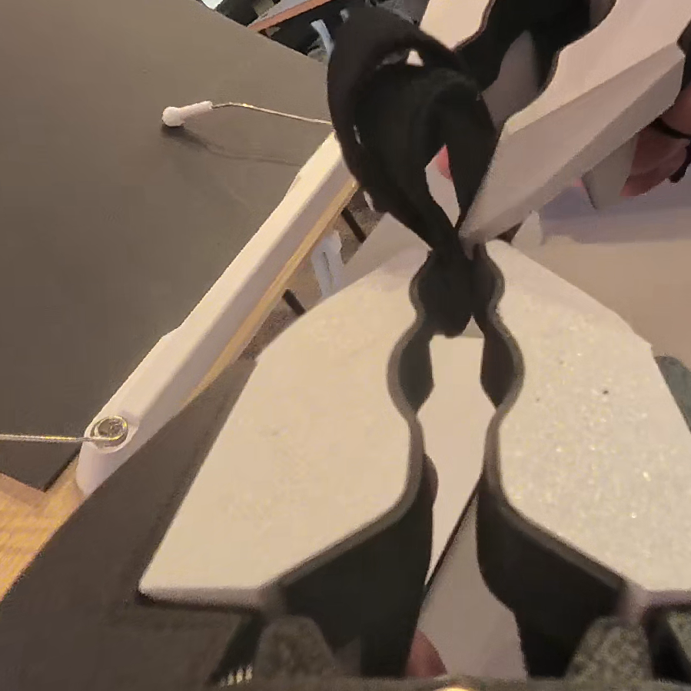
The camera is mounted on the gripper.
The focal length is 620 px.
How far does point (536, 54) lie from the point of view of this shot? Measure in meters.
around 0.168 meters
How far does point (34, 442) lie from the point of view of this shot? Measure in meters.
around 0.246 meters
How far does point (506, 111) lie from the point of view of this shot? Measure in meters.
around 0.171 meters
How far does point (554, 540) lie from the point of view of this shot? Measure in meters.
around 0.066 meters
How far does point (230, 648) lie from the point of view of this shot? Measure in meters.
around 0.064 meters
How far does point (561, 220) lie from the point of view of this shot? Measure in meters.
around 0.475 meters
